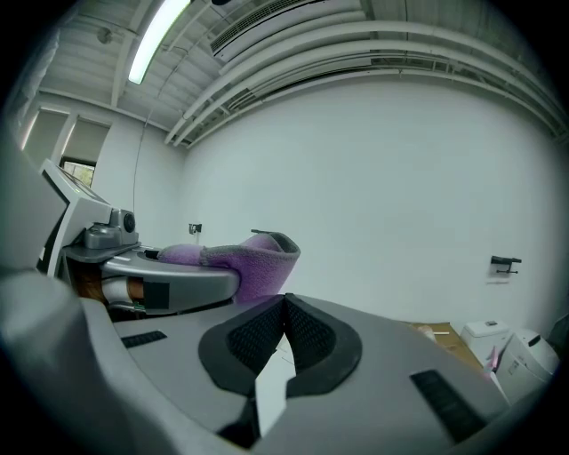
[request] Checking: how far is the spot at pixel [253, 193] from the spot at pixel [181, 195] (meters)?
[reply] 1.80
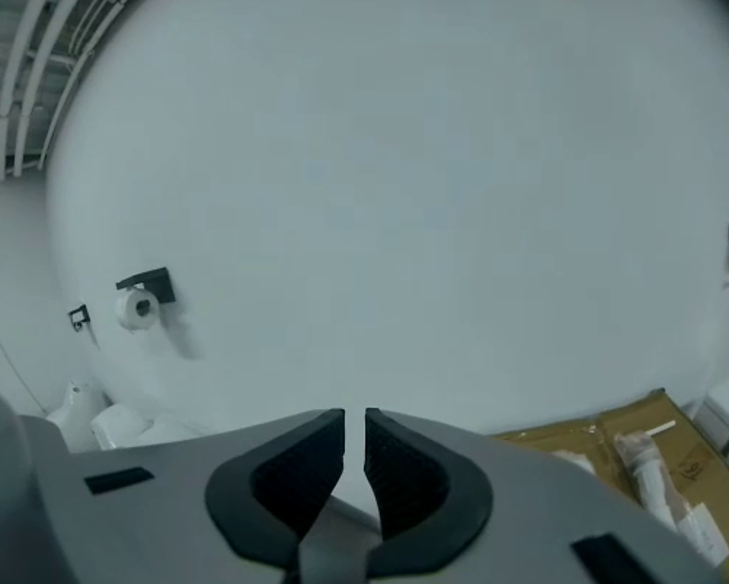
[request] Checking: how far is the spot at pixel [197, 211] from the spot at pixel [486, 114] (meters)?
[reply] 0.58
